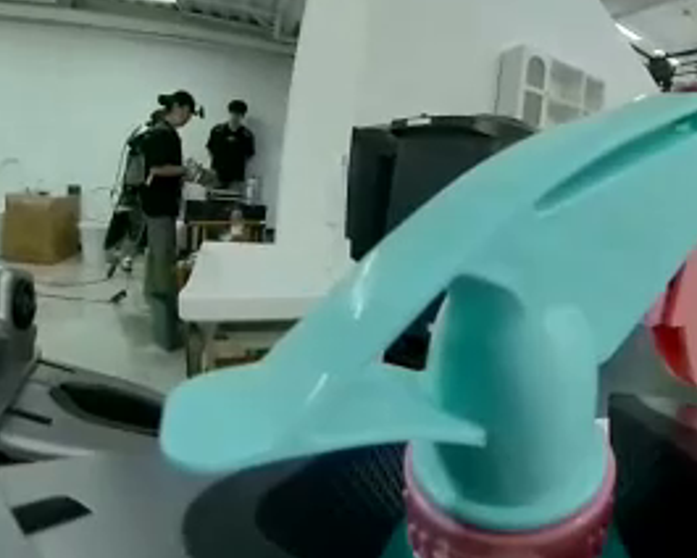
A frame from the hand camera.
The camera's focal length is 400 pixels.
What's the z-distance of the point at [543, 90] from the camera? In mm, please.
2357 mm
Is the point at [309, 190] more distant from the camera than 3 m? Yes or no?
no
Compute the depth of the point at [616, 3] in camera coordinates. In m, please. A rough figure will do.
4.53 m
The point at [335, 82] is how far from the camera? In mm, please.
1465 mm
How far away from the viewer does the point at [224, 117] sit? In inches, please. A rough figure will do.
176 in
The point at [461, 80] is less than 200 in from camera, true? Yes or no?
yes
